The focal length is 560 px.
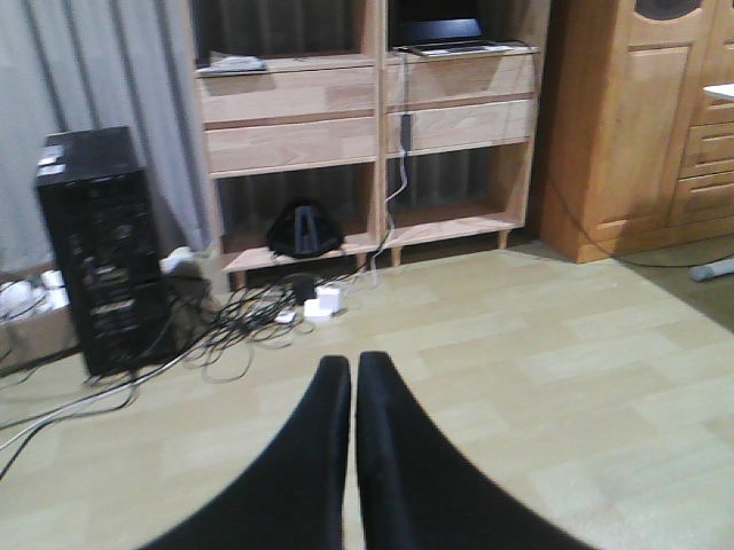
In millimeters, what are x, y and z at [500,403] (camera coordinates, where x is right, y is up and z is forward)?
(369, -385, 1434)

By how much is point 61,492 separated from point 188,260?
42.34 inches

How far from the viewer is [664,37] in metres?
1.80

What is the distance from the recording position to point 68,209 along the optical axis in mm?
1387

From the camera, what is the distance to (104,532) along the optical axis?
1154mm

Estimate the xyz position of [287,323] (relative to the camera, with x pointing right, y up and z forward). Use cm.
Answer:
(-21.3, -23.1, 180.4)

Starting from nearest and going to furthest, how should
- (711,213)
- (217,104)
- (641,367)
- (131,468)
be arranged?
(131,468)
(641,367)
(217,104)
(711,213)

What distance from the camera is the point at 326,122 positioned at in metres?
1.81

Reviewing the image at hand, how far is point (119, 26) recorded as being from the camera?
1.89 meters

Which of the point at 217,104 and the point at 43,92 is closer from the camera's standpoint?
the point at 217,104

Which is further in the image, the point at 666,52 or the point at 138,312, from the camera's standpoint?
the point at 666,52

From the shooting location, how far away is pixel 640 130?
192.4 centimetres

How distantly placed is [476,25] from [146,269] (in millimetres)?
1386

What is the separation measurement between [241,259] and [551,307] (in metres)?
1.05

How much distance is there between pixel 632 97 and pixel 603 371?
0.92 meters

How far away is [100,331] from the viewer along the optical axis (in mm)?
1542

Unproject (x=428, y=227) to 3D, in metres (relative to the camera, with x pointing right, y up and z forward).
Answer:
(0.283, 0.091, 2.159)

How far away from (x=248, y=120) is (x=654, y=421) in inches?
53.92

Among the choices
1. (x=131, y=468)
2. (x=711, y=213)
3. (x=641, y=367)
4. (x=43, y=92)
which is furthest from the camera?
(x=711, y=213)

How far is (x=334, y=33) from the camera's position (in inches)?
79.89

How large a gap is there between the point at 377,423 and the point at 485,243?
222.3 centimetres

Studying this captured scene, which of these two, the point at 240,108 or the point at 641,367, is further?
the point at 240,108

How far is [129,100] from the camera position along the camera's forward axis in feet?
6.52
